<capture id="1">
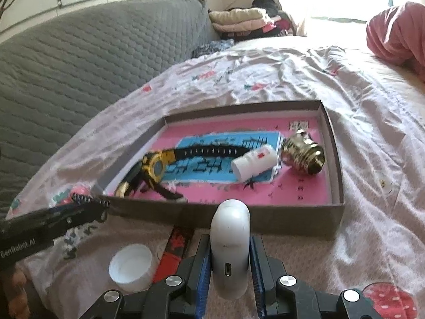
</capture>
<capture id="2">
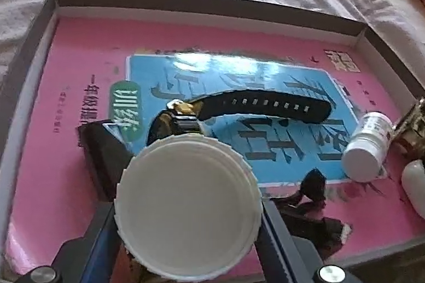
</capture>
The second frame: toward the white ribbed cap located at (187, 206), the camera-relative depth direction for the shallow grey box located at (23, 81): closer
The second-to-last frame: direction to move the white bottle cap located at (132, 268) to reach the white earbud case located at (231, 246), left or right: right
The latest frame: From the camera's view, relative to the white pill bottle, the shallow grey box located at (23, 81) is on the left.
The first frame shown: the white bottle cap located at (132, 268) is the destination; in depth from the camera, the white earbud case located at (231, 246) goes farther
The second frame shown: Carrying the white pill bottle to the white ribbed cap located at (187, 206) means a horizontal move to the left in the frame.
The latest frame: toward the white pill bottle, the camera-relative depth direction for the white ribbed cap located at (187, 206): farther
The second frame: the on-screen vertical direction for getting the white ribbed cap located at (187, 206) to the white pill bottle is up
